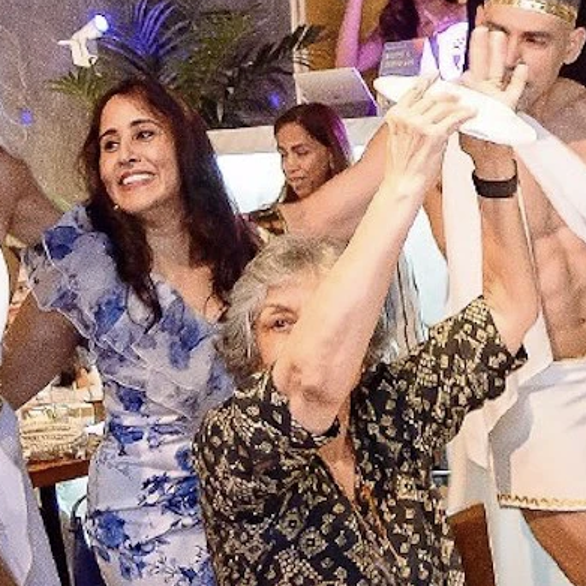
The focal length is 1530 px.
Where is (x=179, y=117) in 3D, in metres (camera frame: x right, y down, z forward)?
(-0.22, -0.33, 2.91)

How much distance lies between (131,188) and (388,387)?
0.83 m

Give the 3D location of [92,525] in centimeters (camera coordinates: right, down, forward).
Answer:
(-36, 42, 285)

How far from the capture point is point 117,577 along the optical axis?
2810mm

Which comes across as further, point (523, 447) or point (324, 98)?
point (324, 98)

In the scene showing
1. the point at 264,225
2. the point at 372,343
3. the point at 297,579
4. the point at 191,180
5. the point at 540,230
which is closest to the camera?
the point at 297,579

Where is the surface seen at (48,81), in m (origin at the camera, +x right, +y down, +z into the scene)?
(-1.04, -0.90, 6.56)

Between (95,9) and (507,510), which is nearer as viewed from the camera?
(507,510)

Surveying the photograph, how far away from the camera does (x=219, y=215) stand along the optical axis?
2.92 metres

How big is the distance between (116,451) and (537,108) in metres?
1.30

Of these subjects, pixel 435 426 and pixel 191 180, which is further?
pixel 191 180

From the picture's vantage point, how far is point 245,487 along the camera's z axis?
6.54 ft

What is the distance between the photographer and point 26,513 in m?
2.84

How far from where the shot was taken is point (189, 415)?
279cm

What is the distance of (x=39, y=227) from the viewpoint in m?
3.15

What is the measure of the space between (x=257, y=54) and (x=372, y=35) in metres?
0.56

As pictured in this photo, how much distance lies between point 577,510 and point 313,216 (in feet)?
2.86

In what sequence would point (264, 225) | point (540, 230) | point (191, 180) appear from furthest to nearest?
point (264, 225)
point (540, 230)
point (191, 180)

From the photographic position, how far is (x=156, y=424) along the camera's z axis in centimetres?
279

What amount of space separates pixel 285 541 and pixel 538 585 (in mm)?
1619

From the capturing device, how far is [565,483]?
3341mm

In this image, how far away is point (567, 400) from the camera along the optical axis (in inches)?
133

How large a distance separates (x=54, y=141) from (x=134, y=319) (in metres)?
3.92
